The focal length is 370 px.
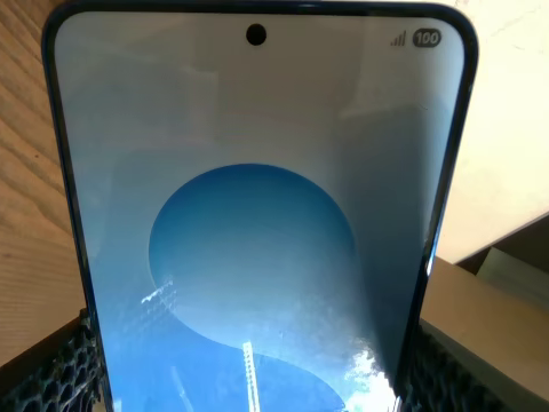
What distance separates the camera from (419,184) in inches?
2.82

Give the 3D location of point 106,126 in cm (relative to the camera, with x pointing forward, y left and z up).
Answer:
(6.8, 3.1, 1.5)

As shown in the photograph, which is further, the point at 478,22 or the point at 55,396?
the point at 478,22

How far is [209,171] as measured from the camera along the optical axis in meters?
0.071

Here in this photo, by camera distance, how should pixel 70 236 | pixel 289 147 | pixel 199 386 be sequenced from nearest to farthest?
1. pixel 289 147
2. pixel 199 386
3. pixel 70 236

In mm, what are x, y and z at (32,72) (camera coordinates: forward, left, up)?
(176, 120, 66)

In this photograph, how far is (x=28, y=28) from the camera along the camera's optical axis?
6.50 inches

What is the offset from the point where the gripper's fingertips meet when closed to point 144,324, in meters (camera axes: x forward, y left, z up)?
(-0.011, 0.023, 0.007)

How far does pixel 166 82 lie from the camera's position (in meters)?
0.065

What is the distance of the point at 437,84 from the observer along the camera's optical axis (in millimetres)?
65

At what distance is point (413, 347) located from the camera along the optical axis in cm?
8.7

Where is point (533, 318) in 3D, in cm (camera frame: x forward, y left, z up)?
(83.9, -56.6, -24.7)

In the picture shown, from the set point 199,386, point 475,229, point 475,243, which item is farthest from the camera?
point 475,243

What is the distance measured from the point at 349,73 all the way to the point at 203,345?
6.6 cm

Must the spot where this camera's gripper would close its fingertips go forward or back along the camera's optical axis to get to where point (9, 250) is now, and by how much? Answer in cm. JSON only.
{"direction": "forward", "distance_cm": 12.1}

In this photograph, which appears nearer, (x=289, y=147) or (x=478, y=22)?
(x=289, y=147)

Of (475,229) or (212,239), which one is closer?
(212,239)

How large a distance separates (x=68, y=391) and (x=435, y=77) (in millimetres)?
95

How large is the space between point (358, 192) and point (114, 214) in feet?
0.160

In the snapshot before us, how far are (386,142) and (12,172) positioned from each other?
8.07 inches

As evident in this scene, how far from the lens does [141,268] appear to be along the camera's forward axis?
0.078 m

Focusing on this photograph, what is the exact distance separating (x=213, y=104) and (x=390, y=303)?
0.183ft

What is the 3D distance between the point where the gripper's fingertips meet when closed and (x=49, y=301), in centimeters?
24.4

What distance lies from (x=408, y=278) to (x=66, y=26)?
8.1cm

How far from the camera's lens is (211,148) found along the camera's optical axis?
0.069 metres

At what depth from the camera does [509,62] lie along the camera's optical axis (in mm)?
362

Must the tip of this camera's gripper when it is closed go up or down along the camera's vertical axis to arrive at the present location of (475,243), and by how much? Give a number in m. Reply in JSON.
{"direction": "down", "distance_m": 0.040}
